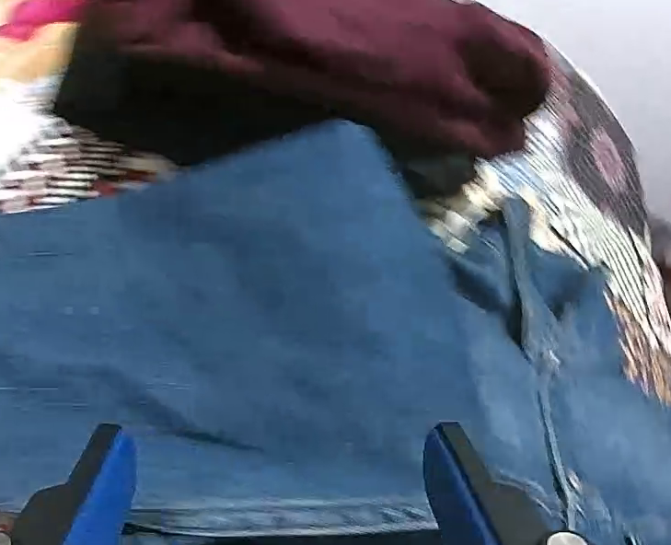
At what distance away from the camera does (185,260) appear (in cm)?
20.9

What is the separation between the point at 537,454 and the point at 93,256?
27.9 centimetres

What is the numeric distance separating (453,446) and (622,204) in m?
0.78

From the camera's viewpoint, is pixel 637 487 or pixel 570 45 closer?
pixel 637 487

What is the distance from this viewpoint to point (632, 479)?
14.55 inches

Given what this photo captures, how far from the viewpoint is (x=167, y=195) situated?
21.6cm

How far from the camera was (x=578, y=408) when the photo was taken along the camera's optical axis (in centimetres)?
39.3

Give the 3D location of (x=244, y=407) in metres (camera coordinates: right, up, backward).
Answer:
(-0.032, -0.047, -0.194)

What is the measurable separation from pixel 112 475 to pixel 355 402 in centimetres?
11.5

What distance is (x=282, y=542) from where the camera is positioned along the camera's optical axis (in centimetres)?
19.8

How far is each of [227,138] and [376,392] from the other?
146 millimetres

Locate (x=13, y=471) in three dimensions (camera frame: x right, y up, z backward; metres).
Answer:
(-0.104, -0.065, -0.155)

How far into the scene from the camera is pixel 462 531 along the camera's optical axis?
8.7 cm

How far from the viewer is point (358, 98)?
235 mm

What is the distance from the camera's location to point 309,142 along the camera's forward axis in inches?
8.88

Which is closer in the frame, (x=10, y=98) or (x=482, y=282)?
(x=10, y=98)

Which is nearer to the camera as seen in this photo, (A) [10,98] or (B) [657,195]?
(A) [10,98]

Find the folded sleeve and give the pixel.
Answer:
(96, 345)
